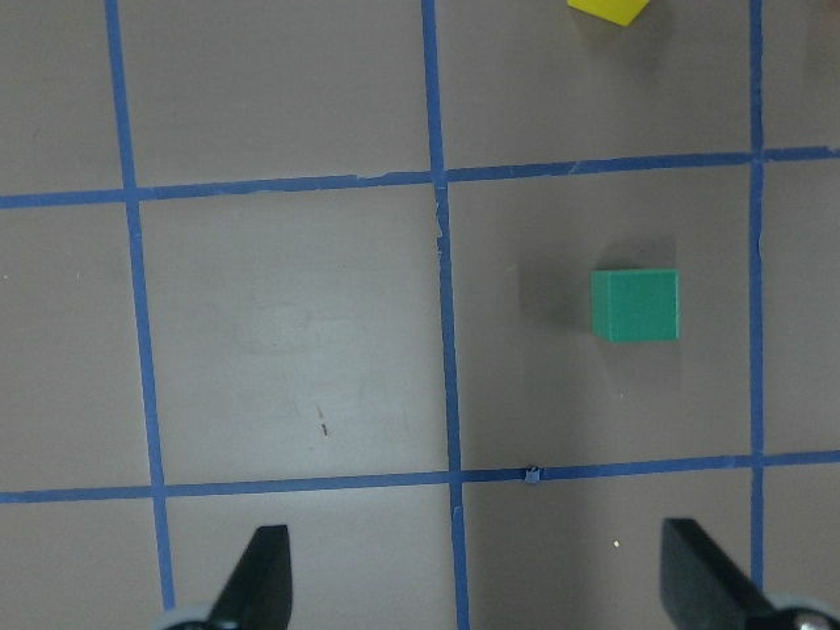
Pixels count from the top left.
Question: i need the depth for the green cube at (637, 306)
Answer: ~42.4cm

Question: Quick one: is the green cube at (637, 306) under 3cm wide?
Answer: no

